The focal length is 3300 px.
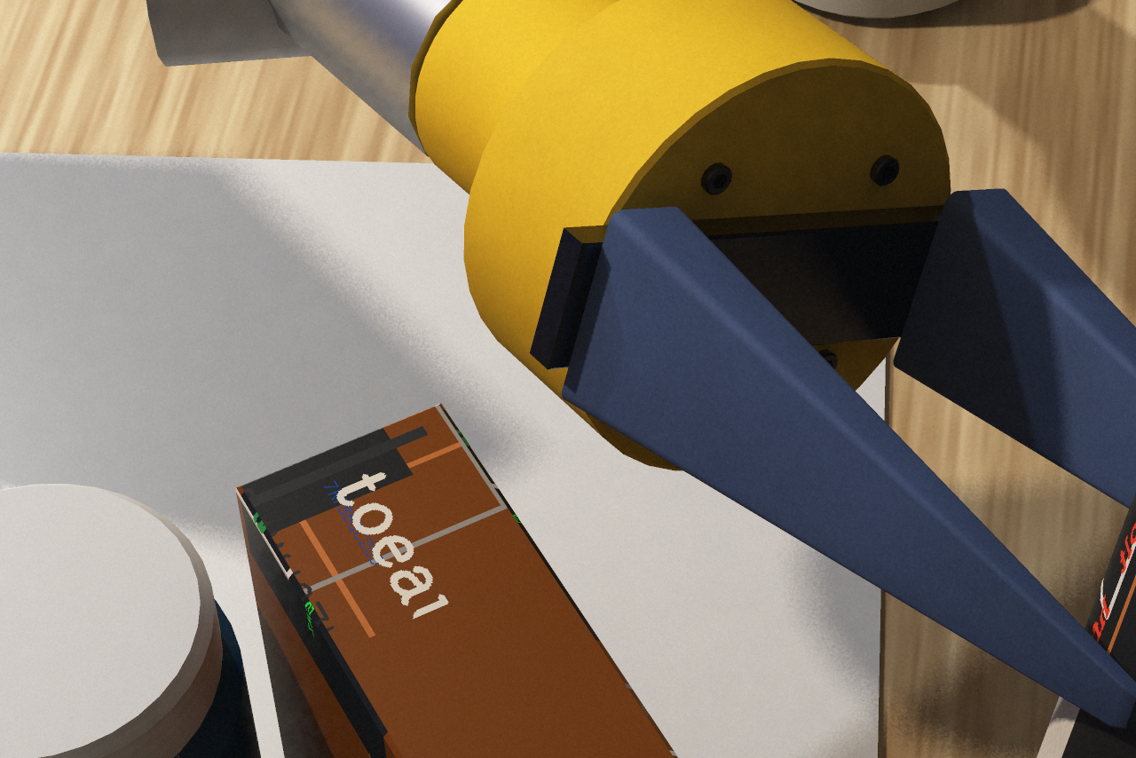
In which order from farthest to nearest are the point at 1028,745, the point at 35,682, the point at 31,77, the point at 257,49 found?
1. the point at 31,77
2. the point at 1028,745
3. the point at 257,49
4. the point at 35,682

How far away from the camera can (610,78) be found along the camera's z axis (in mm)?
502

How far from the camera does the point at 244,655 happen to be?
27.57 inches

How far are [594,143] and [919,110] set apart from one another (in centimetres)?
5.5

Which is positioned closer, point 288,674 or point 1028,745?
point 288,674

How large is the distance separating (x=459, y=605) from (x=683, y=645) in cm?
20.8

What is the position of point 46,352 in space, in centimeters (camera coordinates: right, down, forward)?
(-12.0, -0.6, 76.1)

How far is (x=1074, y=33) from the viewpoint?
2.692 ft

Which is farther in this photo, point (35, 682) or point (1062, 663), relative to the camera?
point (35, 682)

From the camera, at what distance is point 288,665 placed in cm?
52.8

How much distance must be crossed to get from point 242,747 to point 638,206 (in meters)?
0.11

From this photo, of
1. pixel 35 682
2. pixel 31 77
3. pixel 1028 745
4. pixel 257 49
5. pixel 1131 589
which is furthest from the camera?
pixel 31 77

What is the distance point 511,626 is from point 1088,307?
100mm

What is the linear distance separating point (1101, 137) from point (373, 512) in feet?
1.11

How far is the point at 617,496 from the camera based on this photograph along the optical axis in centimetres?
72.5

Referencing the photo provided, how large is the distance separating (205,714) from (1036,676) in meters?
0.15

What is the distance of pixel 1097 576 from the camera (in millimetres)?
707

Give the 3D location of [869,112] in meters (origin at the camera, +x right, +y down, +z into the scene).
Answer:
(0.047, -0.041, 0.510)

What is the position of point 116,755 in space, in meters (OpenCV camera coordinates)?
(-0.069, 0.057, 0.504)

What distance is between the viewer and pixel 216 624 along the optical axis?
52.2 centimetres

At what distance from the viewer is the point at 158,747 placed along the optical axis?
51.0cm

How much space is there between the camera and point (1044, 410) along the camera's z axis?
0.51 metres
